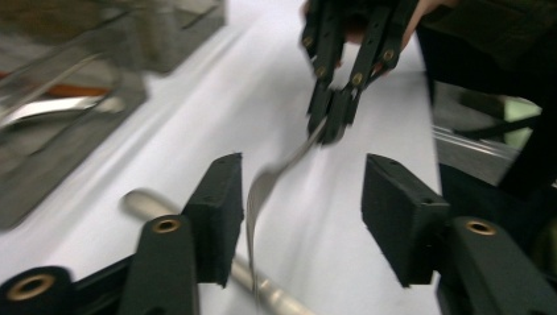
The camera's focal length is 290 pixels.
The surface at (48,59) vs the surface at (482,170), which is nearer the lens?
surface at (48,59)
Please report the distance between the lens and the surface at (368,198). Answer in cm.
9.7
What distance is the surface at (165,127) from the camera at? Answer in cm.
23.9
